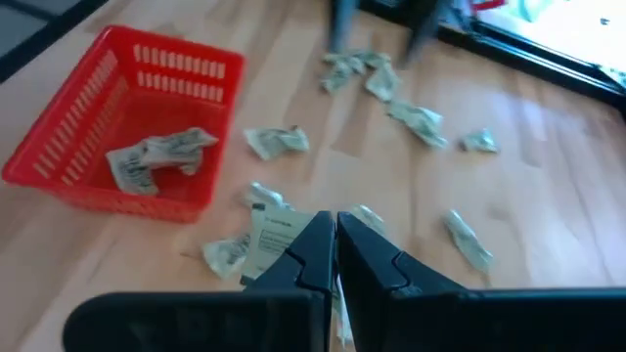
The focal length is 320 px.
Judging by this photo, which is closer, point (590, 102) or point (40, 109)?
point (40, 109)

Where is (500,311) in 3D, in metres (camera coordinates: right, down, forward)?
(0.021, 0.015, 0.035)

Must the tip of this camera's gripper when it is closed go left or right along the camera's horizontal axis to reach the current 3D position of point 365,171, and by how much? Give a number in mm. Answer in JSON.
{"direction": "right", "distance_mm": 43}

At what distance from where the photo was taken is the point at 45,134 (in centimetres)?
19.7

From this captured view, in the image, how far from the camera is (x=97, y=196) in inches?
7.37

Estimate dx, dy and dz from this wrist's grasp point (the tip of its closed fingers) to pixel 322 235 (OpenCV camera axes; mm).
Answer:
(-7, -2, -24)

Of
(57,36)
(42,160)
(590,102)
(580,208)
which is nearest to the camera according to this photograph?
(42,160)

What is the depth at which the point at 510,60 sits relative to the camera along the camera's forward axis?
488mm

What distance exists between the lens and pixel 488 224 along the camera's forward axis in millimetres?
311

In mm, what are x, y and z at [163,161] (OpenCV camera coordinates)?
(-111, -10, 241)

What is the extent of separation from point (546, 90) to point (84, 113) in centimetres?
58.9

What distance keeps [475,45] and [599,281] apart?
0.35m

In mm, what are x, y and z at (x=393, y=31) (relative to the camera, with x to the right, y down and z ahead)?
(122, -209, 465)

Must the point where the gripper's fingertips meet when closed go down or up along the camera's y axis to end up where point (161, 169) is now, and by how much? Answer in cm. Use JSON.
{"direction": "up", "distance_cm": 2.2}

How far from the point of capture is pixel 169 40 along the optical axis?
10.28 inches

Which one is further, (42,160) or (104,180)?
(104,180)

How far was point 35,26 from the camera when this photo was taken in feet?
1.00

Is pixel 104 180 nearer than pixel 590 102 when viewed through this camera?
Yes

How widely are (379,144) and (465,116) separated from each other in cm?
14.2

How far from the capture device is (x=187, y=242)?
0.765 ft

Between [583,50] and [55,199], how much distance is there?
759mm

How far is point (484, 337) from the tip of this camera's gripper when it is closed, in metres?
0.07

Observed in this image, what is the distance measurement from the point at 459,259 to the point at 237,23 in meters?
0.36

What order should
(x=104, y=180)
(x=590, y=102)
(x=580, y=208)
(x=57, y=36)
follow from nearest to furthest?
1. (x=104, y=180)
2. (x=57, y=36)
3. (x=580, y=208)
4. (x=590, y=102)

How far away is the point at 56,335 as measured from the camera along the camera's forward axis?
0.19 m

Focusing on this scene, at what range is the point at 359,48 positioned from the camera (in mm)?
421

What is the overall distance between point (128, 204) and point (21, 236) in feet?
0.27
